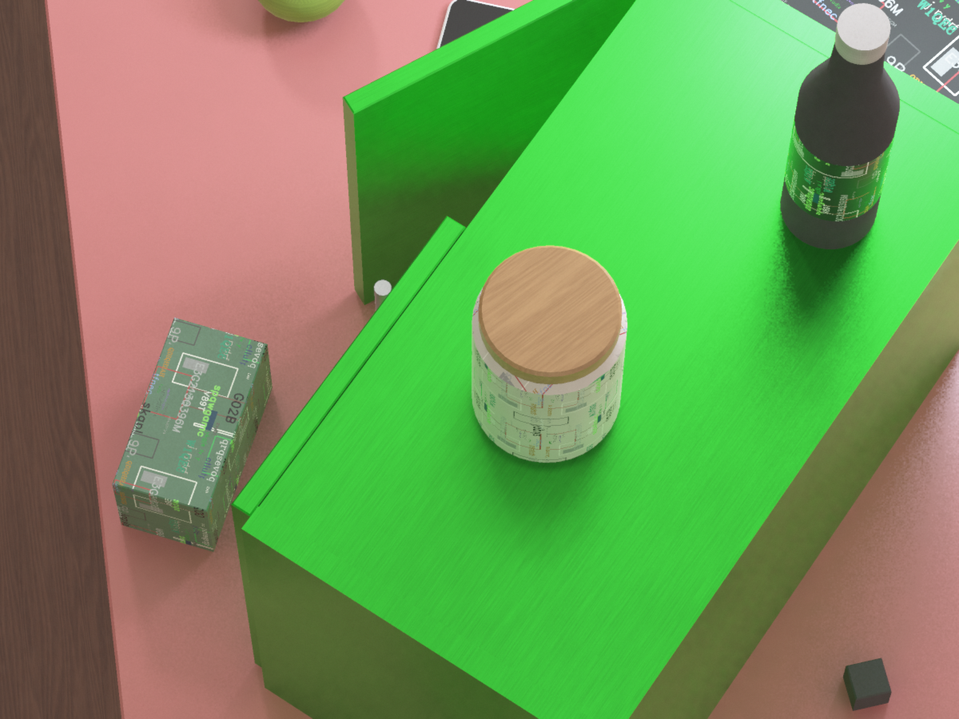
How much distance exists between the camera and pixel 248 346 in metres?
2.615

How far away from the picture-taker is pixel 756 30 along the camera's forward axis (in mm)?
2464

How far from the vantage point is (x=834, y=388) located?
2368mm

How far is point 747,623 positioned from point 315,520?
332mm

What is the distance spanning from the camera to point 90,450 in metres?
3.624

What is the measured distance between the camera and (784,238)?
2407 mm

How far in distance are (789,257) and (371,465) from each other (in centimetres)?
28.9

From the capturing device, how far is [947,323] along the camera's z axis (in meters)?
2.575

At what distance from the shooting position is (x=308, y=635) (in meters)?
2.432

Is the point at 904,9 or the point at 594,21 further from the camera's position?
the point at 904,9

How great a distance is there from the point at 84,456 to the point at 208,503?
3.506 feet

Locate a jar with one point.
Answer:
(547, 354)

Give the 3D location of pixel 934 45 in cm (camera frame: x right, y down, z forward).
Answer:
(32.0, -22.1, 276.4)

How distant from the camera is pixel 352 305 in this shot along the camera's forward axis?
8.892 ft

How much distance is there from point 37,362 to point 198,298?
97.3 cm

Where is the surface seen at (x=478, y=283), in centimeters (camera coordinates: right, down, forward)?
(-0.1, -4.7, 239.5)

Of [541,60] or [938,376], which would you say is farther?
[938,376]

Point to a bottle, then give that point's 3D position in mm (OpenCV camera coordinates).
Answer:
(842,136), at (210, -129, 2271)

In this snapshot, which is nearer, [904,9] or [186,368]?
[186,368]
